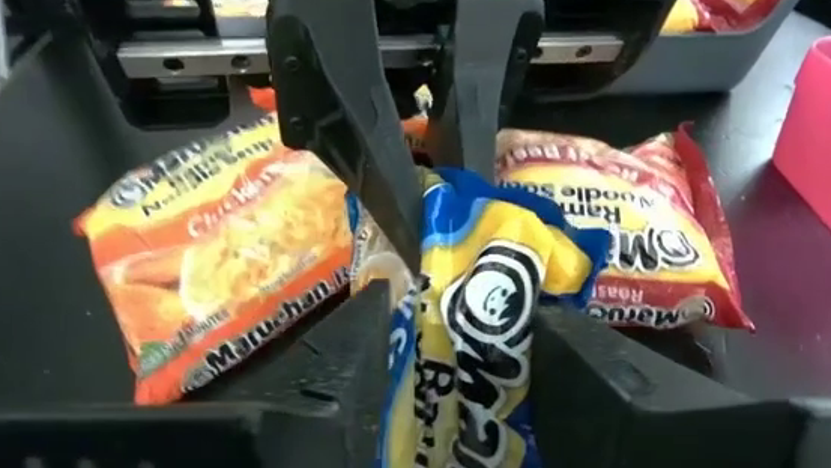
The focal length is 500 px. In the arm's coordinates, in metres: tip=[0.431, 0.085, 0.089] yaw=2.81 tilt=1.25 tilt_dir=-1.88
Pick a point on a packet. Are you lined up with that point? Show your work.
Packet: pixel (637, 191)
Where the gripper would land if lowered vertically: (465, 307)
Gap right in the image ≈ 0.079 m
Gap up in the image ≈ 0.097 m
Image right, in the arm's axes = (cos(yaw), sin(yaw)) = (cos(2.81), sin(2.81)) = (-0.946, 0.326)
Image up, in the arm's axes = (-sin(yaw), cos(yaw)) = (-0.326, -0.946)
Move = gap right × image right + gap up × image up = 0.079 × (-0.946, 0.326) + 0.097 × (-0.326, -0.946) = (-0.106, -0.066) m
Goal = tip + move = (0.431, 0.085) + (-0.106, -0.066) = (0.325, 0.019) m
Distance to move = √((-0.106)² + (-0.066)²) = 0.125 m
Lined up (within 0.02 m)? 0.125 ≥ 0.02, so no
